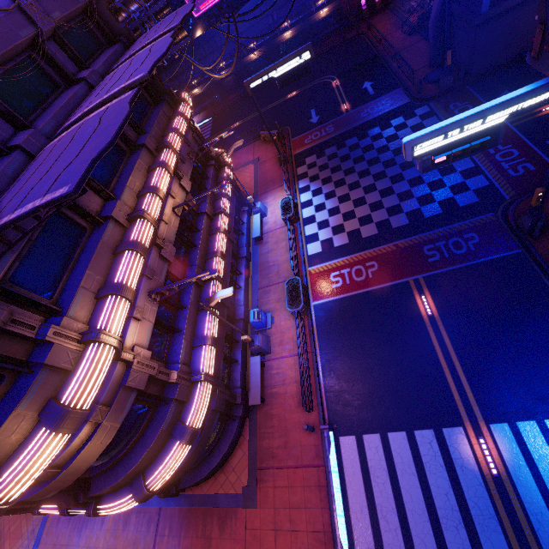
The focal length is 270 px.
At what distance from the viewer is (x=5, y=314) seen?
6.34m

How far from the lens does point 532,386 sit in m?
10.4

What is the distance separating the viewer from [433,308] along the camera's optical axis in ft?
43.8

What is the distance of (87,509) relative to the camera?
397 inches

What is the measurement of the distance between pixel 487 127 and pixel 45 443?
15.8m

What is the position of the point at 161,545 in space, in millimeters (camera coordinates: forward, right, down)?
(12930, -5313, 12748)

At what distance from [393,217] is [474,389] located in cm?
1025

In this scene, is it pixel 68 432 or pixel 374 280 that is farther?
pixel 374 280

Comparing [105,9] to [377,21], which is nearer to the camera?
[105,9]

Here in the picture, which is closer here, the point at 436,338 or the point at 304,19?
the point at 436,338

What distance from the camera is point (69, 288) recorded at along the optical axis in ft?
27.5

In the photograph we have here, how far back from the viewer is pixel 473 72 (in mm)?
20141

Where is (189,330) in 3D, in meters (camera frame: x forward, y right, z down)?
(12.32, -3.83, 2.52)

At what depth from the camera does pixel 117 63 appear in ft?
38.6

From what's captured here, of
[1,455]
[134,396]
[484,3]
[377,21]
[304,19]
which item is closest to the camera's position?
[1,455]

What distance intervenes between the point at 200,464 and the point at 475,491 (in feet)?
37.3

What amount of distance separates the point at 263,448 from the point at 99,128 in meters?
14.0

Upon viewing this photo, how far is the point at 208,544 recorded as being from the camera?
12117 mm

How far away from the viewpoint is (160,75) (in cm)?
3962

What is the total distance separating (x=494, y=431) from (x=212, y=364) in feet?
36.5

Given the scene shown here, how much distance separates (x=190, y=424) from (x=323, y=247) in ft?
41.7

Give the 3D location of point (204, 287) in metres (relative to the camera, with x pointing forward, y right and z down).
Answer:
(14.02, -3.57, 0.68)

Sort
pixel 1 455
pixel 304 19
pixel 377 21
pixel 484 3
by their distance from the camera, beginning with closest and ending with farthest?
pixel 1 455
pixel 484 3
pixel 377 21
pixel 304 19
